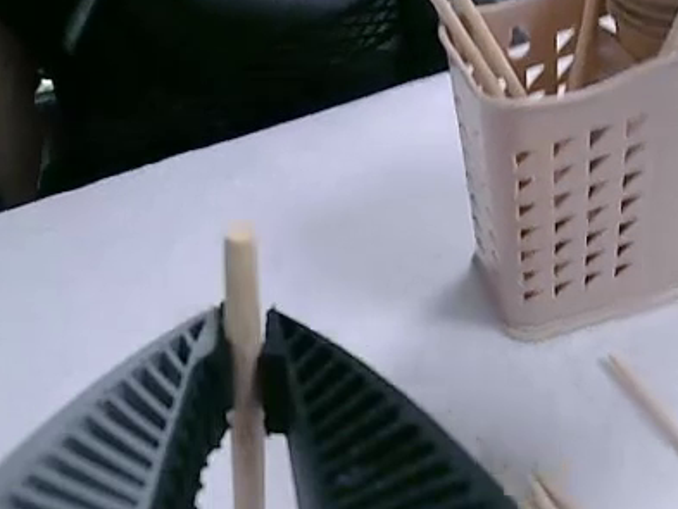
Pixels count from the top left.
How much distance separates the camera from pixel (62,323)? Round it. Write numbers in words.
Forty-eight centimetres.
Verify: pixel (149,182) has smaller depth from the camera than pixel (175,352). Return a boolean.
False
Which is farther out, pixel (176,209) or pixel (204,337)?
Pixel (176,209).
